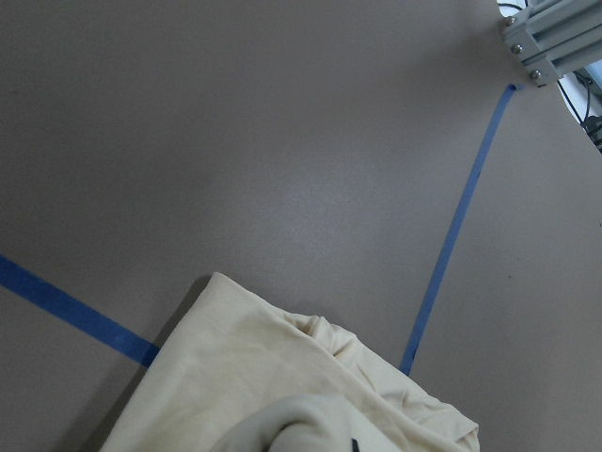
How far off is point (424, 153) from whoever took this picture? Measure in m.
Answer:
~0.325 m
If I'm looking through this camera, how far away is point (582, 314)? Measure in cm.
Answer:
~41.2 cm
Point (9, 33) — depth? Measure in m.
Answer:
~0.192 m
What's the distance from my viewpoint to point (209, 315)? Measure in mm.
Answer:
~209 mm
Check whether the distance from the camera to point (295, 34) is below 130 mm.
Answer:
No
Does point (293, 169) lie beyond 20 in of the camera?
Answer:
No
